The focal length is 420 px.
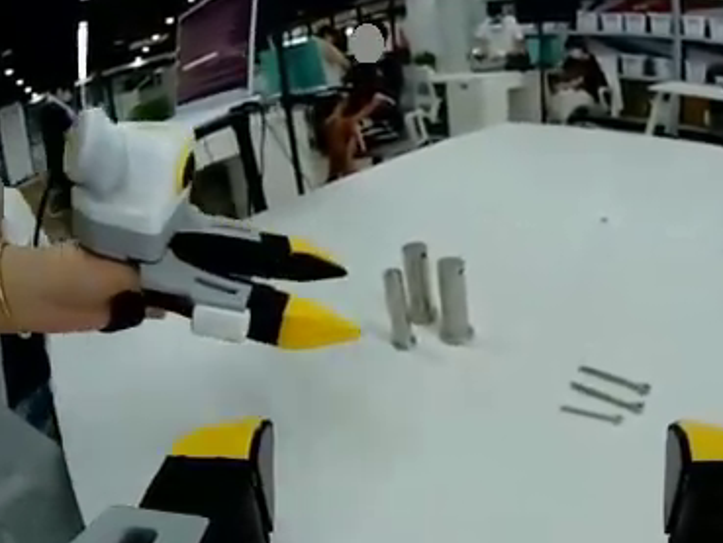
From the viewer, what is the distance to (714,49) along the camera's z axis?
296.2 centimetres

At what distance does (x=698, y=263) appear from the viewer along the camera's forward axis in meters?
0.32

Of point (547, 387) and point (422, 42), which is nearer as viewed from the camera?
point (547, 387)

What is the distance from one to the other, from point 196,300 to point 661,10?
5669 millimetres

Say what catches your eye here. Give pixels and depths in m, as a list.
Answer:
- cotter pins [606,396]: 0.221 m

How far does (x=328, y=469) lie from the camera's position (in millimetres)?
227

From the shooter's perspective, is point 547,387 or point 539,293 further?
point 539,293

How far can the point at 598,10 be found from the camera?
3.89 metres

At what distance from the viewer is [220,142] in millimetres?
2001

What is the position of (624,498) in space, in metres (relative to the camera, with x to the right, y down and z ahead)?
(0.127, 0.123, 0.159)

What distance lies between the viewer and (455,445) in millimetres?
224

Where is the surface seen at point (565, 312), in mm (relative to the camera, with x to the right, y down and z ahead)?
(164, 36, 308)

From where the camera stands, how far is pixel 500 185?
60.9 centimetres

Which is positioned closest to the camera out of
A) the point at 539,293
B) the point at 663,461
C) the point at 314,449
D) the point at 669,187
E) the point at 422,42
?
the point at 663,461

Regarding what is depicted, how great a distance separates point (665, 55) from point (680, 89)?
219.7 centimetres

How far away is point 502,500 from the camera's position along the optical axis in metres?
0.18

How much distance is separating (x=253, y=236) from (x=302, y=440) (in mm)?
138

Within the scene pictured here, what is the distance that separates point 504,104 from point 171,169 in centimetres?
378.6
